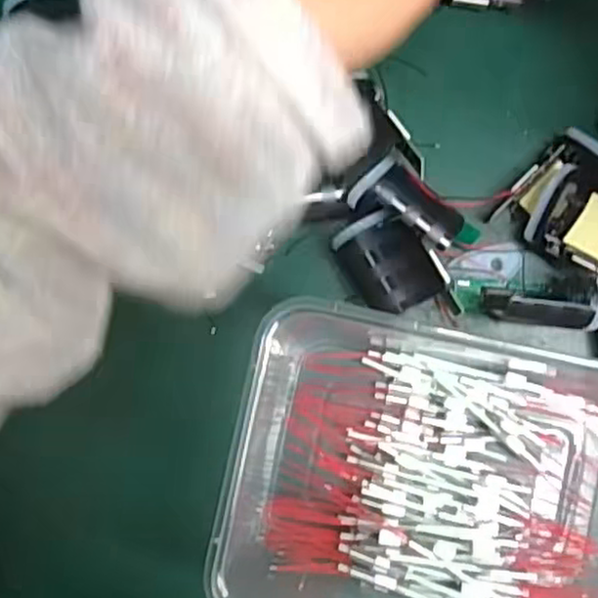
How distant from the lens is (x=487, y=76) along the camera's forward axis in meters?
0.299

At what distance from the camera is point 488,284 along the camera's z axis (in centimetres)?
28.1

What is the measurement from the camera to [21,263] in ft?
0.578

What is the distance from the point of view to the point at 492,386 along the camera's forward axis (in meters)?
0.276

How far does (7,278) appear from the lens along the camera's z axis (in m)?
0.179

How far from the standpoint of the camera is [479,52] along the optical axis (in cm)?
29.9

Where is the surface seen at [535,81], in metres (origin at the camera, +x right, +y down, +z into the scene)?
(0.107, -0.096, 0.297)

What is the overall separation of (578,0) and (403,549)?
0.243 m

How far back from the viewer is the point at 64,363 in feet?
0.743

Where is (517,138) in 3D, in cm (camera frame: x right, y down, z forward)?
(9.7, -7.1, 29.5)

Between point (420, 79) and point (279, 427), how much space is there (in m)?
0.159

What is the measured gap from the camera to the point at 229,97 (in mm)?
163

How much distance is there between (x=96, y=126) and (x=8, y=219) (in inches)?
1.14

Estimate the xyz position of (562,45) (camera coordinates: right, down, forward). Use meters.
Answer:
(0.118, -0.112, 0.296)

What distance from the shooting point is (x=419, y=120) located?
295mm
